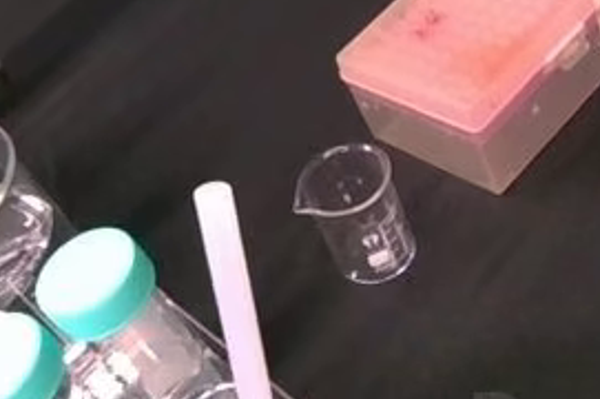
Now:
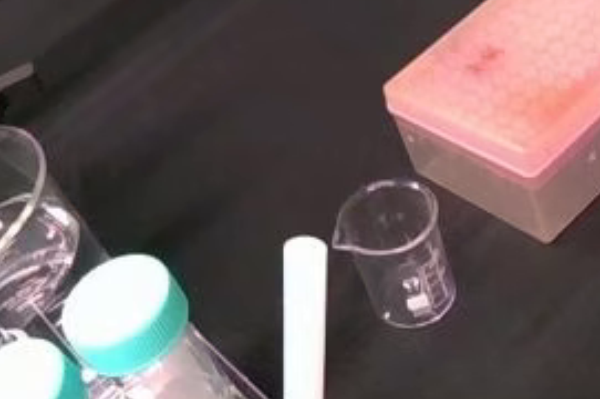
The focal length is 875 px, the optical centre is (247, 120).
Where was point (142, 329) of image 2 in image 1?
[109, 295]
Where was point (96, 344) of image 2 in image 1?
[65, 312]
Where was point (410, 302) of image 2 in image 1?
[372, 259]
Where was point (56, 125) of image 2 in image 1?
[29, 118]
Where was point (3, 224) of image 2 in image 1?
out of view
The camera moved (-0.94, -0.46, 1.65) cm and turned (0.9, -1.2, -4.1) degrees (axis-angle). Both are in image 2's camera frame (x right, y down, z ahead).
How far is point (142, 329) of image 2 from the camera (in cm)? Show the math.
Same point in image 1: (109, 295)
Lens distortion: small
With the camera's turn undone = (109, 295) rotated by (-0.9, 1.2, 4.1) degrees = (115, 299)
Shift in y = 299 - 329 = -30 px
Pixels from centre = 299 - 120 = 179 px
Depth = (focal length · move down - pixels from centre · move ahead) / shift = (875 · (-0.46) - 179 · 1.65) / (-30) = (-402.5 - 295.35) / (-30) = -697.85 / (-30) = 23.3 cm
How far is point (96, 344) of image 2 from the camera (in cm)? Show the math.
Same point in image 1: (65, 312)
Lens distortion: small
With the camera's turn undone = (65, 312) rotated by (-0.9, 1.2, 4.1) degrees = (70, 313)
Shift in y = 313 - 344 = -31 px
Pixels from centre = 313 - 120 = 193 px
Depth = (focal length · move down - pixels from centre · move ahead) / shift = (875 · (-0.46) - 193 · 1.65) / (-31) = (-402.5 - 318.45) / (-31) = -720.95 / (-31) = 23.3 cm
